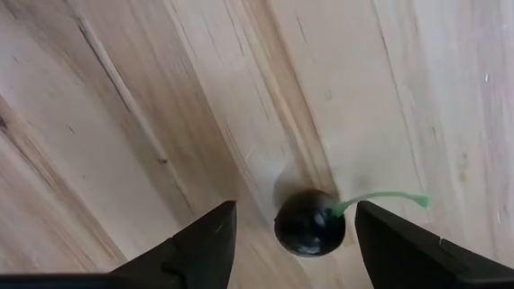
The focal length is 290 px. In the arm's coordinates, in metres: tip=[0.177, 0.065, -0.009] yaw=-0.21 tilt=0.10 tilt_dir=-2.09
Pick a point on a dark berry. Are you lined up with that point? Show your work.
Dark berry: at (310, 222)
Where the gripper would land: (302, 216)
Error right in the image ≈ 0.003 m
Error up in the image ≈ 0.002 m
Image right, in the arm's axes = (cos(yaw), sin(yaw)) = (cos(-0.21), sin(-0.21)) = (0.978, -0.208)
Image up, in the arm's axes = (-sin(yaw), cos(yaw)) = (0.208, 0.978)
Move = error right × image right + error up × image up = 0.003 × (0.978, -0.208) + 0.002 × (0.208, 0.978) = (0.003, 0.001) m
Goal = tip + move = (0.177, 0.065) + (0.003, 0.001) = (0.180, 0.066) m
Length of the move = √(0.003² + 0.001²) = 0.003 m
Lined up (within 0.02 m)? 0.003 < 0.02, so yes
